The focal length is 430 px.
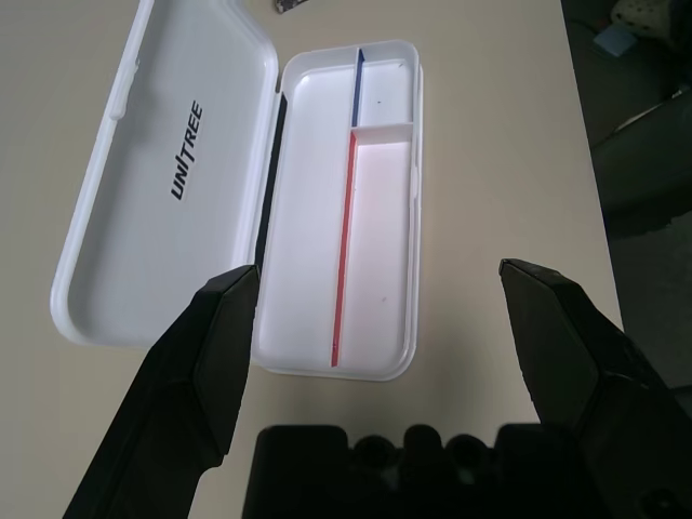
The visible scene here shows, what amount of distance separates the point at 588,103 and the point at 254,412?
113.9cm

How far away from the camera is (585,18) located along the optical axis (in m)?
1.110

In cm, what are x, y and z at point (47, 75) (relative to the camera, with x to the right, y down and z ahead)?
(-23.9, -14.7, 34.2)

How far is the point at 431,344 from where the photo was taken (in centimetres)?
20.4

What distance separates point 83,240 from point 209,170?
7.9cm

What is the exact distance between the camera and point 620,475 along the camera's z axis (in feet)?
0.235

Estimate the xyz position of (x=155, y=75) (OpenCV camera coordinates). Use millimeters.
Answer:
(-87, -84, 196)

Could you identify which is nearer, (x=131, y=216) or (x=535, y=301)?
(x=535, y=301)

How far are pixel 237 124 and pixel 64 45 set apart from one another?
0.733 ft

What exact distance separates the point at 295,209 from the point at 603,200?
0.317 meters

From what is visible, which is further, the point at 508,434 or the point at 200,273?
the point at 200,273

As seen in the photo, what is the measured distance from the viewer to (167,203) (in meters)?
0.196

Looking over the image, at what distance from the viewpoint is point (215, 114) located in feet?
0.752

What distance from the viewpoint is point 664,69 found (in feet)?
3.298

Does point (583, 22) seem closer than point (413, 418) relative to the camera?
No

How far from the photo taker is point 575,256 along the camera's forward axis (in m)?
0.202

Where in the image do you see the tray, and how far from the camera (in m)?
[346,216], 0.234 m

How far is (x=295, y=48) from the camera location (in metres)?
0.296
